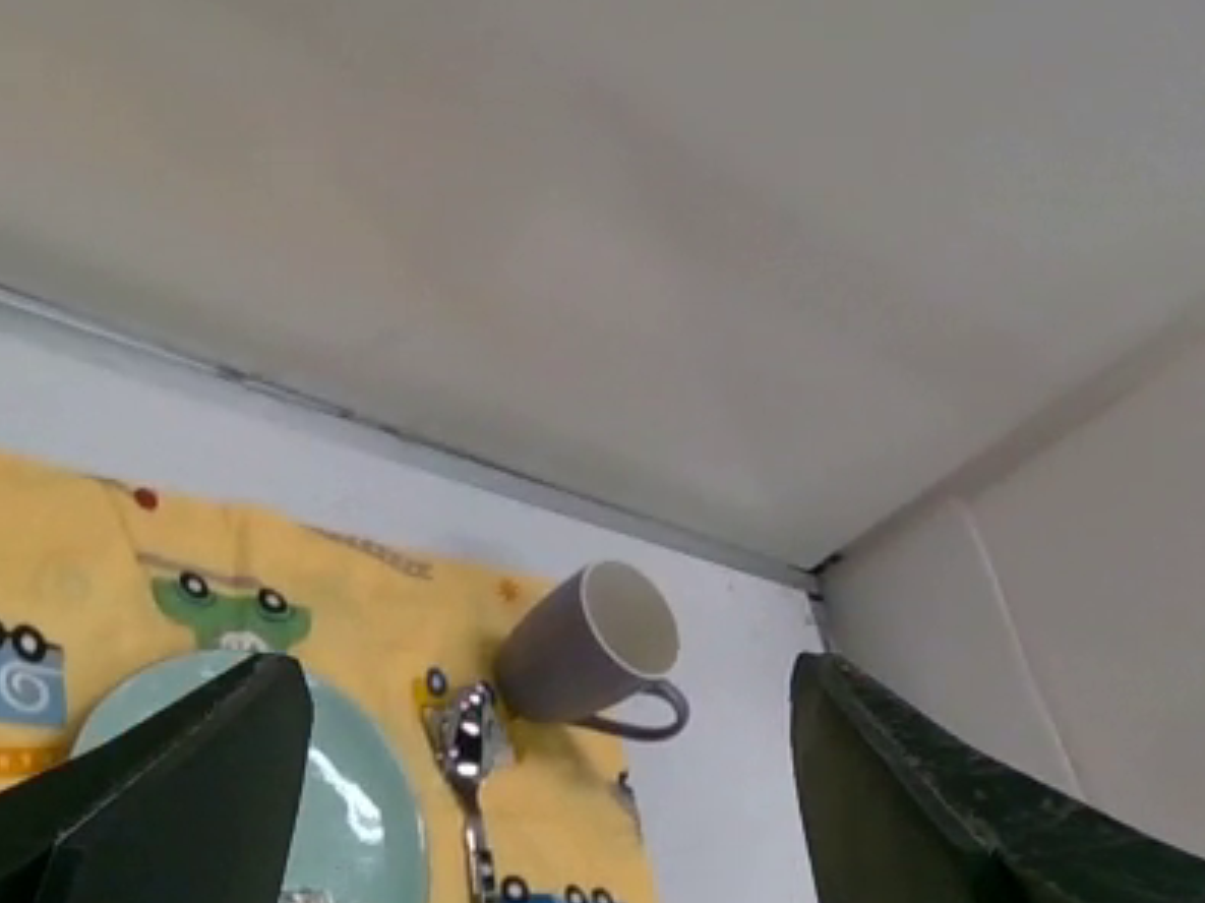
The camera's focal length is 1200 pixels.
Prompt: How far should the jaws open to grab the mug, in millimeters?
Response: 102 mm

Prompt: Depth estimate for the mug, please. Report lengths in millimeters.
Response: 690 mm

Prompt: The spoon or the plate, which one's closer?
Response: the plate

